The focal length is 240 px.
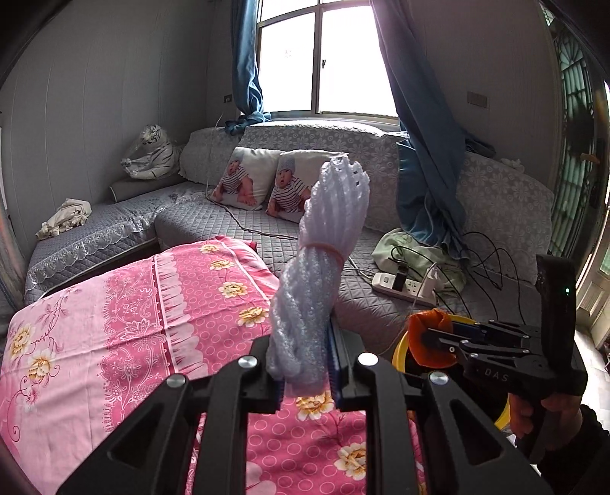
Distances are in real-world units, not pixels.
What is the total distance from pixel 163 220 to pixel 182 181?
1.011 metres

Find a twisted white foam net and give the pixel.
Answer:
[320,266]

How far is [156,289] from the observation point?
0.394 m

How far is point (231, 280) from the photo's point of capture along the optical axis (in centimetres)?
43.4

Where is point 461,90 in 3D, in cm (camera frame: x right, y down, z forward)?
(88.5, -95.9, 84.2)

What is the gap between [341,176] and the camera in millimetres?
139

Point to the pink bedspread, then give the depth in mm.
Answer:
[133, 335], 299 mm

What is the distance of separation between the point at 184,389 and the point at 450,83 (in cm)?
157.9

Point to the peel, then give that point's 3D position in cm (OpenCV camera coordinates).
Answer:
[420,350], at (11.8, 9.4, 20.7)

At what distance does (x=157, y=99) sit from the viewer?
1545 millimetres

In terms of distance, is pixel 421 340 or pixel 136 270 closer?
pixel 421 340

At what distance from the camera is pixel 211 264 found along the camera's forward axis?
47.1 centimetres

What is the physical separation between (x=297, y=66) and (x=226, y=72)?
2.620 feet

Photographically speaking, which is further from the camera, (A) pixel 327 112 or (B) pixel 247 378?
(A) pixel 327 112

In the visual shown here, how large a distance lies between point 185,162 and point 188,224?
4.034ft

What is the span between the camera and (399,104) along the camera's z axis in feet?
2.731

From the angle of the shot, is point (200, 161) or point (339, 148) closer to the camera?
point (339, 148)

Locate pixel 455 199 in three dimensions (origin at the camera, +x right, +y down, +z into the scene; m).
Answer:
(0.596, -0.237, 0.772)

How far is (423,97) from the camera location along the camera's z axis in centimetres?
78.7

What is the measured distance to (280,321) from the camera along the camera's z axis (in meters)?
0.090
